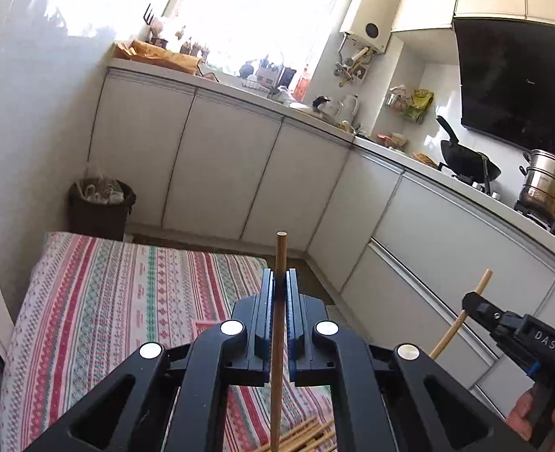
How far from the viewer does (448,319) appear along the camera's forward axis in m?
0.67

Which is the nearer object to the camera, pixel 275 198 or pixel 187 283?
pixel 187 283

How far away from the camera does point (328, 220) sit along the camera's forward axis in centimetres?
135.3

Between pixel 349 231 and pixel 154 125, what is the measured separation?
98.1 cm

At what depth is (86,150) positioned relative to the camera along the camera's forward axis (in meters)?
0.83

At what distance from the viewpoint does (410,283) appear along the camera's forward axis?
2.776 feet

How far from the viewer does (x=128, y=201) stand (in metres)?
0.83

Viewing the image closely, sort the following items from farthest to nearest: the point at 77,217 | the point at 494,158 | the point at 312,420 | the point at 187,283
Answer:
the point at 494,158 > the point at 77,217 > the point at 187,283 > the point at 312,420

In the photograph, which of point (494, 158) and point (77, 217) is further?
point (494, 158)

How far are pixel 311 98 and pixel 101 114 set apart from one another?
1293 mm

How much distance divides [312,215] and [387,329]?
2.333 ft

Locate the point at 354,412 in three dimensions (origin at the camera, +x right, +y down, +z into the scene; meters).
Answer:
(0.017, 0.043, 0.047)

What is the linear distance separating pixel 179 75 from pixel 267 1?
3.559 ft

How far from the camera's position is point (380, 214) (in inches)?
40.72

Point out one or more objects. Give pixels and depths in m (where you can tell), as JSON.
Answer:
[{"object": "basket", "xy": [203, 322]}, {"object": "striped tablecloth", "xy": [112, 297], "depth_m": 0.426}, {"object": "wooden chopstick", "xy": [277, 402]}, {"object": "dark waste bin", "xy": [101, 207], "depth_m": 0.746}]

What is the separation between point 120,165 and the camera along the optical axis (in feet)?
3.08

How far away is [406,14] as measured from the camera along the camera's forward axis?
3.508ft

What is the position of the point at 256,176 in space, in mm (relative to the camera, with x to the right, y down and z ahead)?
(-95, -225, 1174)
